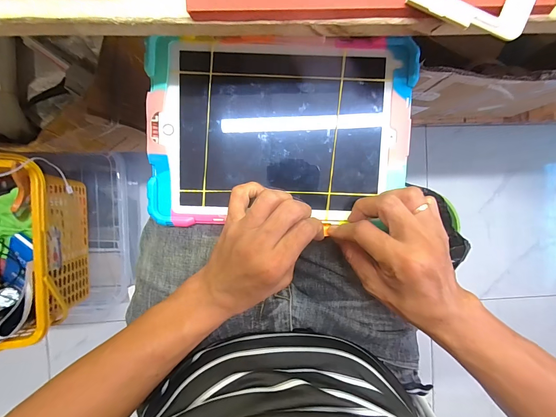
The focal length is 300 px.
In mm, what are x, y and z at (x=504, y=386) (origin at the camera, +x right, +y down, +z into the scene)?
(193, 151, 251)

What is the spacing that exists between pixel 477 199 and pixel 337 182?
2.829 feet

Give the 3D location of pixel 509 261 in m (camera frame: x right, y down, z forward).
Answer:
(0.736, 0.168, 0.938)

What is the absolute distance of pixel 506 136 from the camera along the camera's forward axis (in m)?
0.88

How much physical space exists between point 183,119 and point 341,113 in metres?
0.15

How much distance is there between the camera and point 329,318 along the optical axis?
1.066 feet

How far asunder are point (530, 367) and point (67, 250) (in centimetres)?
78.8

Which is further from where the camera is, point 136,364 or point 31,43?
point 31,43

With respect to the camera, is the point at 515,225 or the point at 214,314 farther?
the point at 515,225

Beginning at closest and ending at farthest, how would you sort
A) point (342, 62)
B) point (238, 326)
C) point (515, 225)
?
point (342, 62) → point (238, 326) → point (515, 225)

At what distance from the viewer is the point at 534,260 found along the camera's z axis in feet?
3.09

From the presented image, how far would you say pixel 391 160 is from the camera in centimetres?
29.4

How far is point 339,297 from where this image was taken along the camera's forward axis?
33.6cm

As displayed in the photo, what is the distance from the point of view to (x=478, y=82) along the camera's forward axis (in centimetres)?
49.0

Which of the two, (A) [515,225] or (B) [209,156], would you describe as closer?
(B) [209,156]

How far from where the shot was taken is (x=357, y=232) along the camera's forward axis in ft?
0.84

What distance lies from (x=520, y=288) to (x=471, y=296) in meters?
0.92

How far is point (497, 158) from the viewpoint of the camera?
2.973 ft

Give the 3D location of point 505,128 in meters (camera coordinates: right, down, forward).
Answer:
(0.677, -0.238, 0.879)

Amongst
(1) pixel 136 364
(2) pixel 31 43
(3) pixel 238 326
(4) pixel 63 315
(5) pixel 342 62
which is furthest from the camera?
(4) pixel 63 315

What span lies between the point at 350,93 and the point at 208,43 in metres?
0.14

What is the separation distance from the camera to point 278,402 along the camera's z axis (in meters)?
0.24

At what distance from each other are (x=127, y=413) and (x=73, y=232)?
0.55 metres
